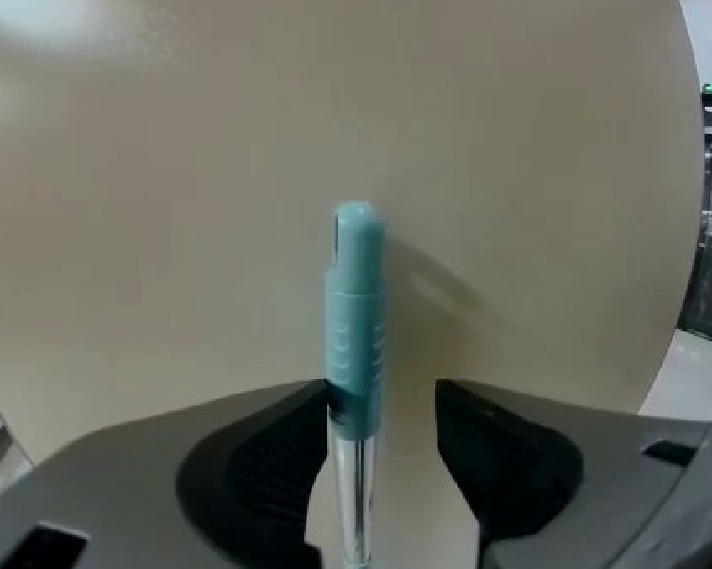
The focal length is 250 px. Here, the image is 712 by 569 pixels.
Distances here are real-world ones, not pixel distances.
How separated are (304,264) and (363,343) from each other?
40 millimetres

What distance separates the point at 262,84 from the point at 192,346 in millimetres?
121

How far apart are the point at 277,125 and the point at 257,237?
1.79 inches

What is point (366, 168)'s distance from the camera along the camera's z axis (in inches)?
3.71

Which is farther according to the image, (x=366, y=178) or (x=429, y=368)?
(x=429, y=368)

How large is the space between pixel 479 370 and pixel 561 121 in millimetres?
143

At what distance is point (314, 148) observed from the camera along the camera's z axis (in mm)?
90

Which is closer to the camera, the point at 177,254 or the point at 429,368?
the point at 177,254

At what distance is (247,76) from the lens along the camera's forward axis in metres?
0.08

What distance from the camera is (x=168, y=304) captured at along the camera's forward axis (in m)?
0.11

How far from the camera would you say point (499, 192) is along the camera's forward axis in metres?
0.10

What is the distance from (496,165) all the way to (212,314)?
14.7cm

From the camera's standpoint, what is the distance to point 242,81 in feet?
0.27

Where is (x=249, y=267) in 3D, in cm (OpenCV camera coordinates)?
(-4.4, -0.6, 10.3)

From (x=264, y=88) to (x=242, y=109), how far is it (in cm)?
1.2

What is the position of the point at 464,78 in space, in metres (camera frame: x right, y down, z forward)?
(0.047, -0.092, 0.084)

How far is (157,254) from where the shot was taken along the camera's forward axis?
3.88 inches

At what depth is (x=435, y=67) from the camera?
8.2 centimetres

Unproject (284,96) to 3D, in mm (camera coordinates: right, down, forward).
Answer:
(-30, -73, 83)

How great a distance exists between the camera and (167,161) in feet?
0.29

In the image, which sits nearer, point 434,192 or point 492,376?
point 434,192
